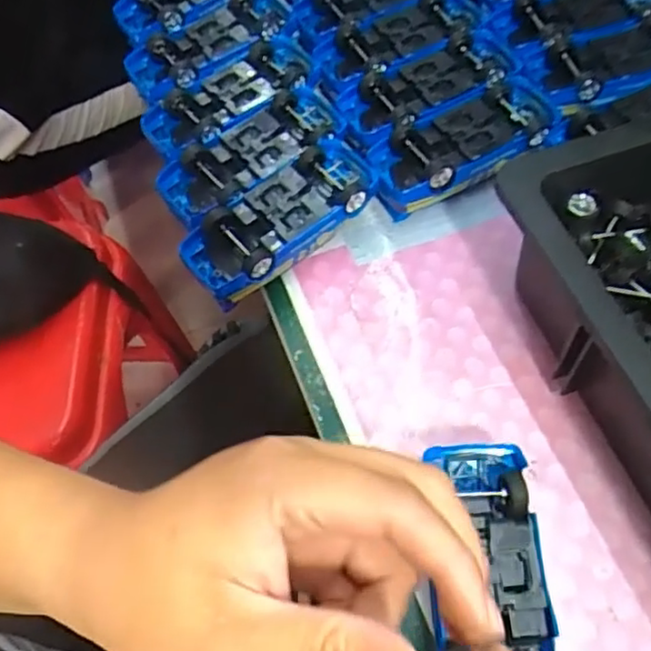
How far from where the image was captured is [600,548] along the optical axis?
13.47 inches

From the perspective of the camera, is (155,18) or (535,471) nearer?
(535,471)

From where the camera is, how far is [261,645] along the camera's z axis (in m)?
0.187

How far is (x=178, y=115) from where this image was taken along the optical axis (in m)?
0.477

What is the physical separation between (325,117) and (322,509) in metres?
0.348

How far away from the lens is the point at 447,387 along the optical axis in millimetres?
393

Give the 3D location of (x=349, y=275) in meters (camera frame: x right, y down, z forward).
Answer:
(0.016, -0.033, 0.436)

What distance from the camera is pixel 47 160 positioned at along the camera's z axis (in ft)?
2.818

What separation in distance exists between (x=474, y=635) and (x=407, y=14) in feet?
1.577

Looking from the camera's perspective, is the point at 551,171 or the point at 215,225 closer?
the point at 551,171

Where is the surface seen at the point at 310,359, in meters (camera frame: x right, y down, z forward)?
(-0.009, 0.021, 0.405)

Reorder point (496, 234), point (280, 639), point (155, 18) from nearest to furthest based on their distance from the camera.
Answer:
point (280, 639) → point (496, 234) → point (155, 18)

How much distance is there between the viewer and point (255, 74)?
48.6 centimetres

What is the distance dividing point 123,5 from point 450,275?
367mm

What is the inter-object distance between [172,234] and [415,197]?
1089mm

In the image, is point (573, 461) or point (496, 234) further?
point (496, 234)

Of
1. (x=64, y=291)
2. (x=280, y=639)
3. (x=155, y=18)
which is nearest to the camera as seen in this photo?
(x=280, y=639)

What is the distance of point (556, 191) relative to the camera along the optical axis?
367mm

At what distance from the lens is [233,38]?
1.671ft

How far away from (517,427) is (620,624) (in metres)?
0.111

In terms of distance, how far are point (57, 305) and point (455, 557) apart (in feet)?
1.874

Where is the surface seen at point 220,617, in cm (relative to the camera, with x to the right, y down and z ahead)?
(-3.1, 8.5, 19.0)

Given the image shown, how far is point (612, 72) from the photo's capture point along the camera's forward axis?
0.488m
